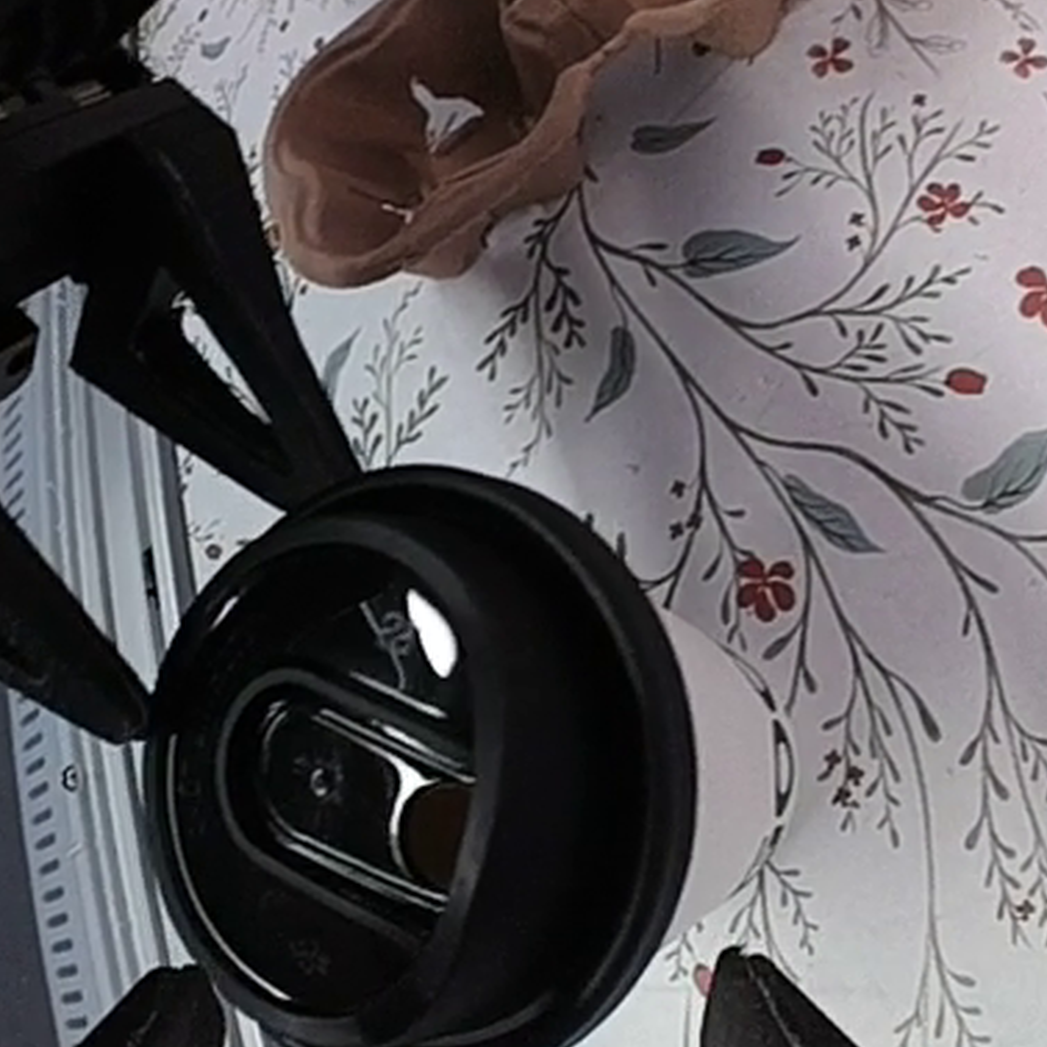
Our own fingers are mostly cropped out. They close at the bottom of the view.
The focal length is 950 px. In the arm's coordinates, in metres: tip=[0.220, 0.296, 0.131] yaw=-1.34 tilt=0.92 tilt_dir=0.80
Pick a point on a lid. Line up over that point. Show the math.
Lid: pixel (423, 781)
Spot straight below the gripper: (480, 1004)
Gap right in the picture ≈ -0.009 m
Gap up in the picture ≈ 0.026 m
Picture right, in the arm's axes = (cos(yaw), sin(yaw)) = (cos(-1.34), sin(-1.34)) = (0.229, -0.973)
Picture up, in the arm's axes = (-sin(yaw), cos(yaw)) = (0.973, 0.229)
Move = gap right × picture right + gap up × picture up = -0.009 × (0.229, -0.973) + 0.026 × (0.973, 0.229) = (0.023, 0.015) m
Goal = tip + move = (0.220, 0.296) + (0.023, 0.015) = (0.243, 0.311) m
Length of the move = √(0.023² + 0.015²) = 0.027 m
Lined up already (within 0.02 m)? 0.027 ≥ 0.02, so no
